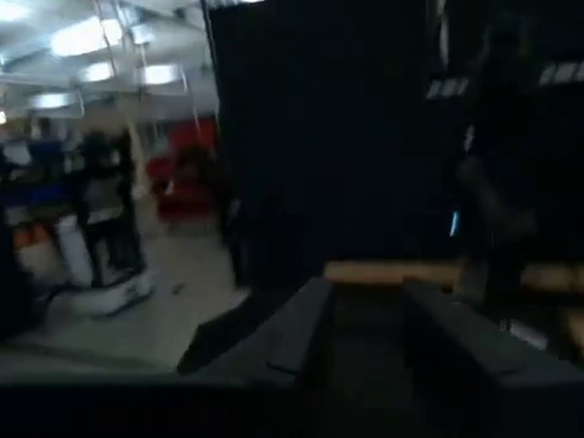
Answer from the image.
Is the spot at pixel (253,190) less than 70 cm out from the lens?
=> No.
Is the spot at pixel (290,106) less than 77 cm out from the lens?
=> No.
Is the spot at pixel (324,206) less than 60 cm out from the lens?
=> No.
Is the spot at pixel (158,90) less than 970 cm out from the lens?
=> Yes.
